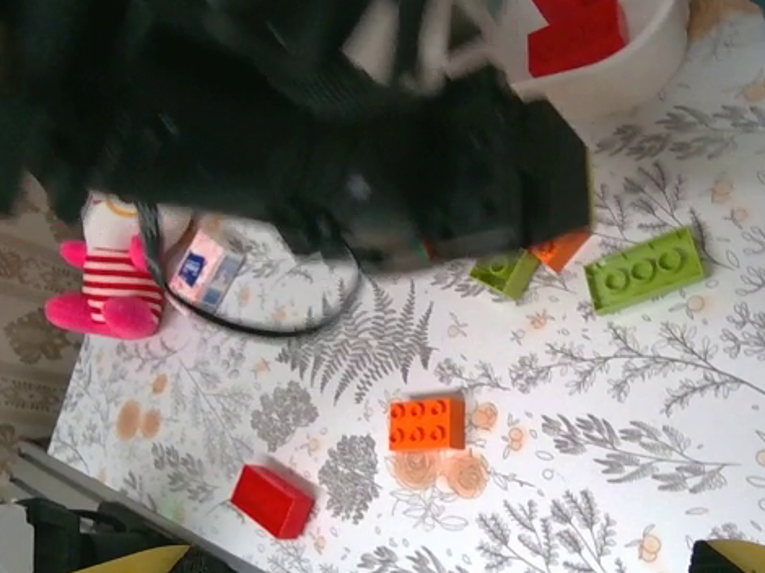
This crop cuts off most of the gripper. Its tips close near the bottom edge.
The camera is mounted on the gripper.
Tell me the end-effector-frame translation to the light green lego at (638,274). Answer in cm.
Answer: 11.4 right; 5.4 down; 27.6 forward
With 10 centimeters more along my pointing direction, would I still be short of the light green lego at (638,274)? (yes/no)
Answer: Yes.
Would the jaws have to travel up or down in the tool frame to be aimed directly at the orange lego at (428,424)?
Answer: down
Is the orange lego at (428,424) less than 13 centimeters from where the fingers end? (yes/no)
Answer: No.
